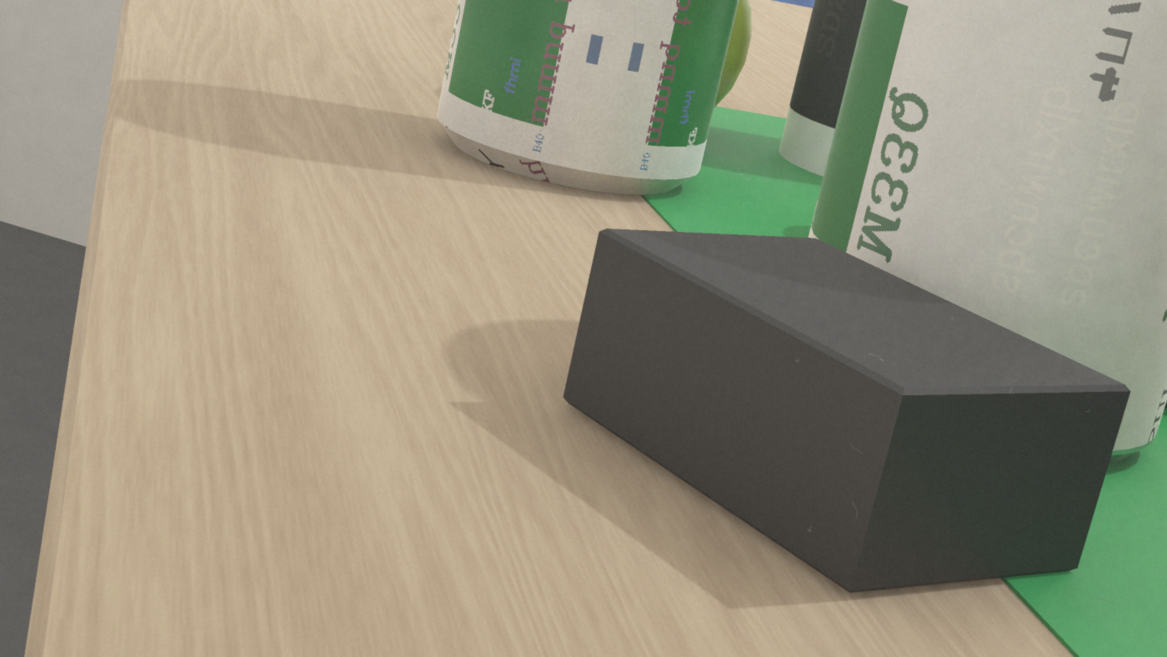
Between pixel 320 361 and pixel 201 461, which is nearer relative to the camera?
pixel 201 461

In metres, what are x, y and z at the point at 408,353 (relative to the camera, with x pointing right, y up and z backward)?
(-0.031, -0.004, -0.347)

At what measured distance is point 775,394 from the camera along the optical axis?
0.959ft

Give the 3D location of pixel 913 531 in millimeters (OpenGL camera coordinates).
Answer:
(47, -29, -282)

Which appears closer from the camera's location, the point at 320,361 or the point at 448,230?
the point at 320,361

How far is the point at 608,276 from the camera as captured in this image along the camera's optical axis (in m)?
0.33

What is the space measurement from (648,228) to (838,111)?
0.13 m

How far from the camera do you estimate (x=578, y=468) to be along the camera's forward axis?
0.31 meters

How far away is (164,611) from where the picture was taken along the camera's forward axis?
0.23 meters

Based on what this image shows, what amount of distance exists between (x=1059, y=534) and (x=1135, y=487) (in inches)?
2.48

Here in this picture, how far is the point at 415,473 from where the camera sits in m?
0.29

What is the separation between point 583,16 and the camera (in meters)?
0.49

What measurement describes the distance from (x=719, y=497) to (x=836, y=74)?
1.029 feet

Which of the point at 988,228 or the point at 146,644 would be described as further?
the point at 988,228

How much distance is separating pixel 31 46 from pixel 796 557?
132.41 inches

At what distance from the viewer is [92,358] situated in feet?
1.02

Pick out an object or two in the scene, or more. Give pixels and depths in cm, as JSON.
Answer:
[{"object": "box", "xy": [843, 408], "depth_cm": 28.1}]

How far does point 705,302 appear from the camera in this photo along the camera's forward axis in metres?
0.31
